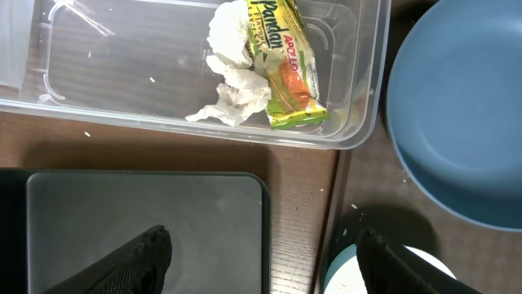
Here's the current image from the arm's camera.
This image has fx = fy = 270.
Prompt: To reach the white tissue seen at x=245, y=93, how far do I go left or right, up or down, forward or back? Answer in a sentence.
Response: From the current fingertip position, the white tissue seen at x=245, y=93 is reached by moving 1.4 centimeters left, 1.4 centimeters up and 15.3 centimeters forward.

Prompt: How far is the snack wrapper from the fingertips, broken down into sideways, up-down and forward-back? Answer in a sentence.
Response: The TCP reaches the snack wrapper after a tool-frame translation of 1.5 centimeters right, 5.0 centimeters up and 18.5 centimeters forward.

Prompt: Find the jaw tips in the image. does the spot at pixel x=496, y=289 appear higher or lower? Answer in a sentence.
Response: In the image, the spot at pixel x=496, y=289 appears lower than the jaw tips.

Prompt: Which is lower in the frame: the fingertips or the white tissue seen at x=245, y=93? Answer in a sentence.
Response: The fingertips are lower in the frame.

